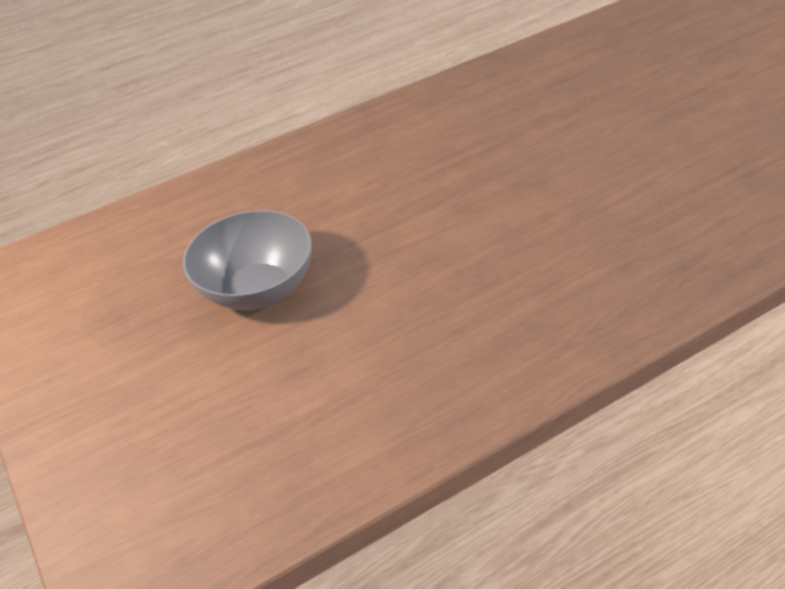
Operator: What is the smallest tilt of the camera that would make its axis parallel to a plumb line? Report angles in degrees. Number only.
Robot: 46
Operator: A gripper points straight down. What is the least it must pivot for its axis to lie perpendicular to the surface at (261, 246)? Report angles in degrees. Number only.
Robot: 48
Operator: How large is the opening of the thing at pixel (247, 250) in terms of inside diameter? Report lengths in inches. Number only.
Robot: 4.8
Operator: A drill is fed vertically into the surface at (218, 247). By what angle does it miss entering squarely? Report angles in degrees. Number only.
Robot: 59
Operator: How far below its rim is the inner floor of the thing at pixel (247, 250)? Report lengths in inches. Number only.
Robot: 1.8
